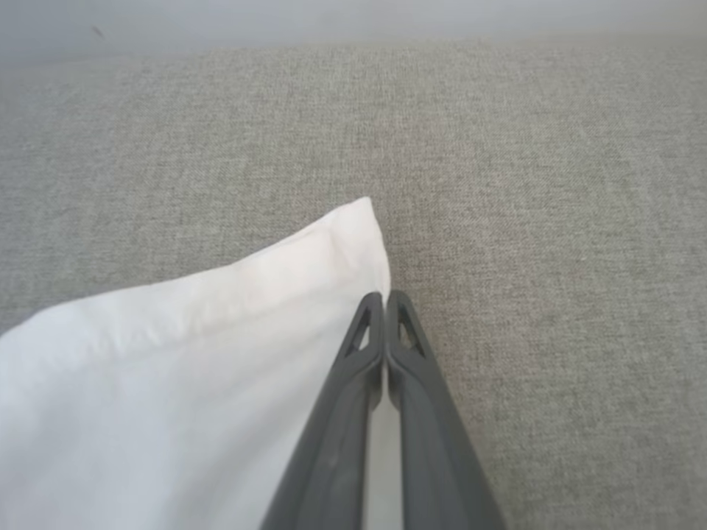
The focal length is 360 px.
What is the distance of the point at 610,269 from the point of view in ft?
0.35

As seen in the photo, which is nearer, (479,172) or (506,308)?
(506,308)

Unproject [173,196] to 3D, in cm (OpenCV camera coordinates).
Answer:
(-6.0, -2.3, 13.3)

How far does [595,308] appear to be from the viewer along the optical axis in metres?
0.10

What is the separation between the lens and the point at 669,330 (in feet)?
0.32

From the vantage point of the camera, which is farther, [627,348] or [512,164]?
[512,164]

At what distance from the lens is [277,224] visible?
124mm

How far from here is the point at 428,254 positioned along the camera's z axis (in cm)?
11.3

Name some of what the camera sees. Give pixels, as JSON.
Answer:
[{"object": "white sleeve", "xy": [169, 368]}]

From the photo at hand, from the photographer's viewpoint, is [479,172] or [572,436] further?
[479,172]

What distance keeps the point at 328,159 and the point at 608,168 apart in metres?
0.10

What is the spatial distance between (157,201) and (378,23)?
252mm

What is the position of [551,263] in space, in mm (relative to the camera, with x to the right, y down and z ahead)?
(62, -1, 108)

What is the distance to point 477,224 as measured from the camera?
11.6 centimetres

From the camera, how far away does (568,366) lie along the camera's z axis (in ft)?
0.31

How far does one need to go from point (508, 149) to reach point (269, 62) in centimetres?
10.3

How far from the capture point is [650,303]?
100 millimetres

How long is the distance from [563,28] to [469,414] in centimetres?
33.2
